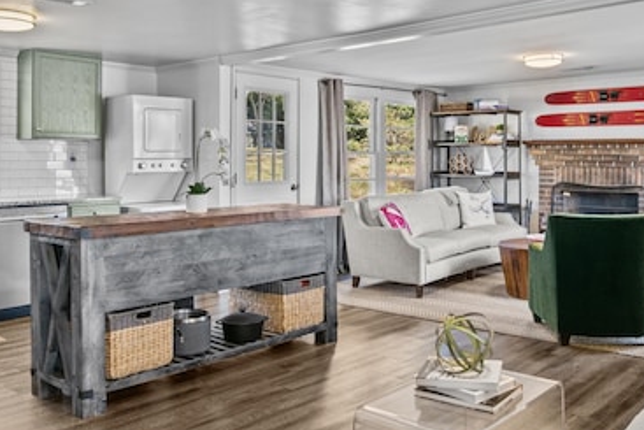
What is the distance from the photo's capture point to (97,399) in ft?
12.0

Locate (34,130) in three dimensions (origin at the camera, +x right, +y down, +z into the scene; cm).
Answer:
(-262, -78, 656)

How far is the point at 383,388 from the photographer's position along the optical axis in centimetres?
391

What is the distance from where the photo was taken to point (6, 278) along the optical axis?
239 inches

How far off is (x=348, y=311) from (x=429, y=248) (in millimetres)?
1074

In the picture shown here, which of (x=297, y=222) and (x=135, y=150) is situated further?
(x=135, y=150)

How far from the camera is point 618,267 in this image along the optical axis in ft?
14.5

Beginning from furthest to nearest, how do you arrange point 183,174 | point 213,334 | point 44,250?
point 183,174, point 213,334, point 44,250

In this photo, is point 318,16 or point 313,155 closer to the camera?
point 318,16

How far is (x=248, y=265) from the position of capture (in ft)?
14.4

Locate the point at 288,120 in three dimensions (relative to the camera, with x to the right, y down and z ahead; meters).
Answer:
(-0.38, -1.10, 8.00)

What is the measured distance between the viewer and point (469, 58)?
708 centimetres

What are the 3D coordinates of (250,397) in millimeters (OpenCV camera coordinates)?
(-381, 983, 3833)

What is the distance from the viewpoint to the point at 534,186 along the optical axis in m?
9.07

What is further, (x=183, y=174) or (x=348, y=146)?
(x=348, y=146)

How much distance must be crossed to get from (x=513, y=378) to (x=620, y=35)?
4.37 m

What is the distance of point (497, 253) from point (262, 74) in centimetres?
323

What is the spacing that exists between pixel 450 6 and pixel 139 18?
7.58ft

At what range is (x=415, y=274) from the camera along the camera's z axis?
640 centimetres

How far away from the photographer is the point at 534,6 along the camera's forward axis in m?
4.56

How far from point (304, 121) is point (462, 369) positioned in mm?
6053

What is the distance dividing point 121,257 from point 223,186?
3.64m

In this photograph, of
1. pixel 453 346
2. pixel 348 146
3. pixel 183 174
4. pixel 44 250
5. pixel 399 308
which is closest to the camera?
pixel 453 346
